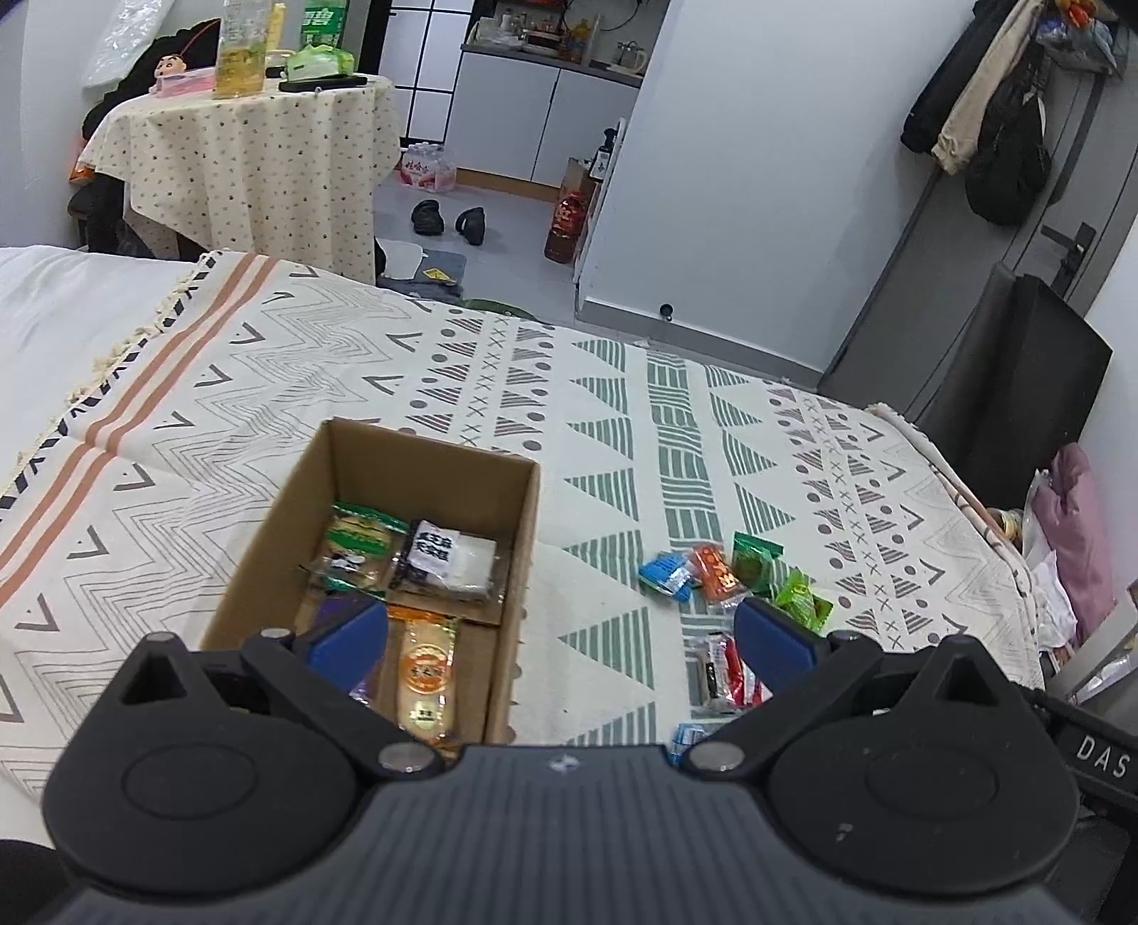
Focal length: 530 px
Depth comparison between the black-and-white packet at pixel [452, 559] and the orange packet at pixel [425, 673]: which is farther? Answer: The black-and-white packet, it's more distant.
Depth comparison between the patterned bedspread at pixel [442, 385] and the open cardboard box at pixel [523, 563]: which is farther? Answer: The patterned bedspread, it's more distant.
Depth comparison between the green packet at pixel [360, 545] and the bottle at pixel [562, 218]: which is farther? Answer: The bottle, it's more distant.
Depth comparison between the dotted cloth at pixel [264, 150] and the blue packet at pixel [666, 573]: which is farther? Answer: The dotted cloth, it's more distant.
